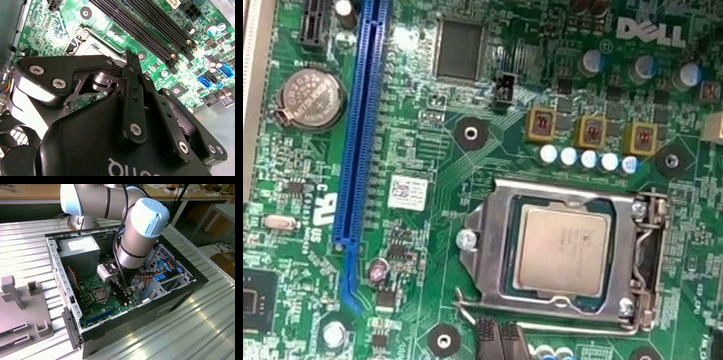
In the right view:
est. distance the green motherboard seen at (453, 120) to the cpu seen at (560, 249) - 6.0 centimeters.
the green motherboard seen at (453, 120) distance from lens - 18.3 centimeters.
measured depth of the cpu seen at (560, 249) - 18.0 centimeters.
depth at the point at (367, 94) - 17.0 centimeters.
